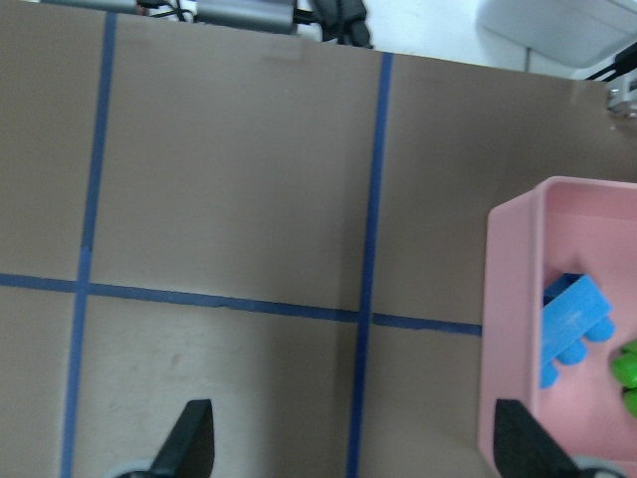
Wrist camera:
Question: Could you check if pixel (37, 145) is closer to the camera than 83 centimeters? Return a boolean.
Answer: True

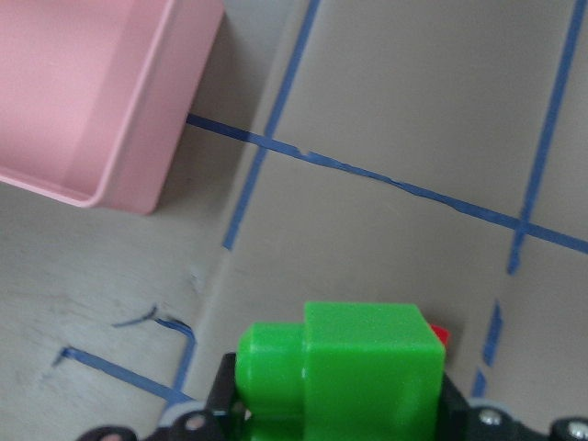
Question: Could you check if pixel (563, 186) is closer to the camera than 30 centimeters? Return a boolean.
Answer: False

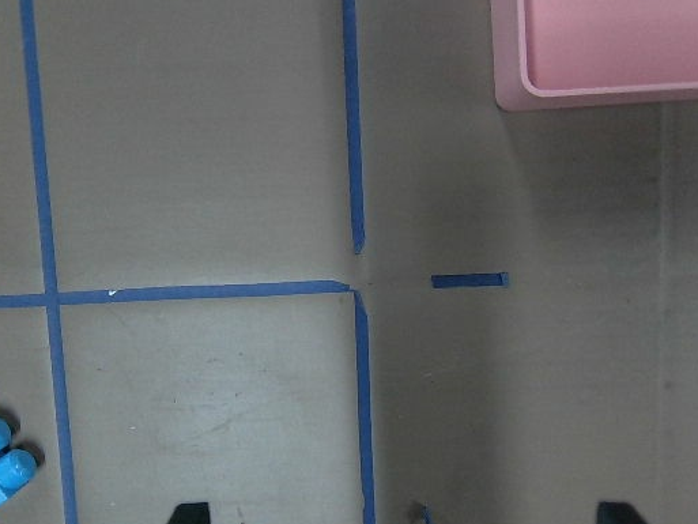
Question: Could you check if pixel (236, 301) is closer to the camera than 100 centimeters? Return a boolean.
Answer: True

